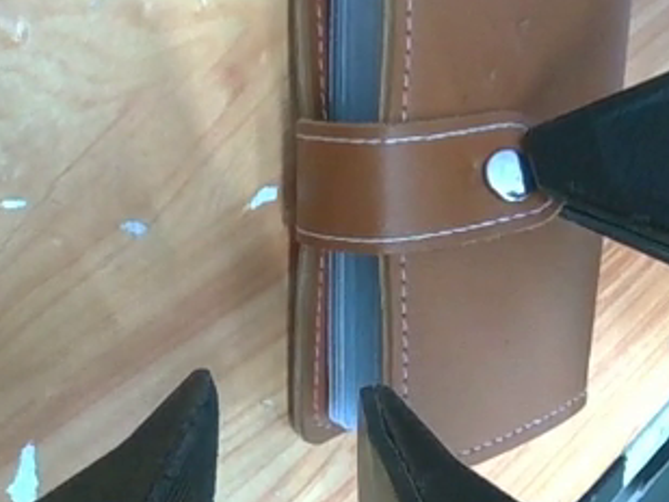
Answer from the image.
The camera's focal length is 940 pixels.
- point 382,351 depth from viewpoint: 164 millimetres
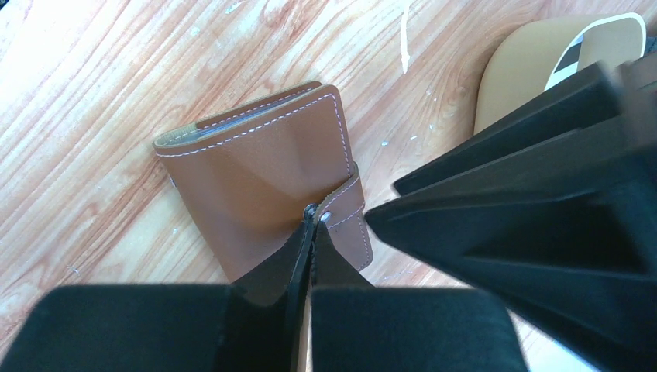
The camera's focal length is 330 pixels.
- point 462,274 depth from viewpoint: 108 millimetres
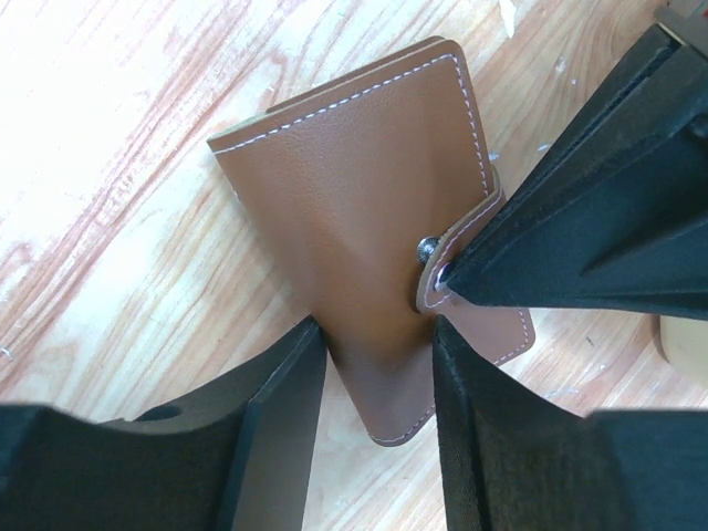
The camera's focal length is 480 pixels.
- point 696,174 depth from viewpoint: 92 millimetres
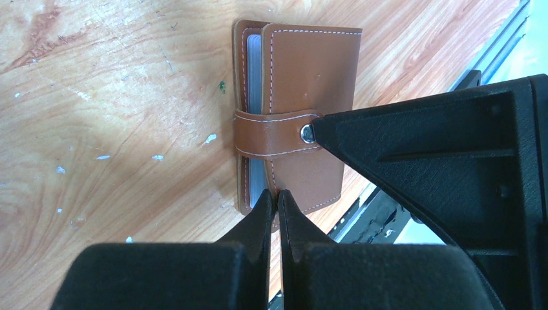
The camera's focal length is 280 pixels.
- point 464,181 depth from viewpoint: 110 millimetres
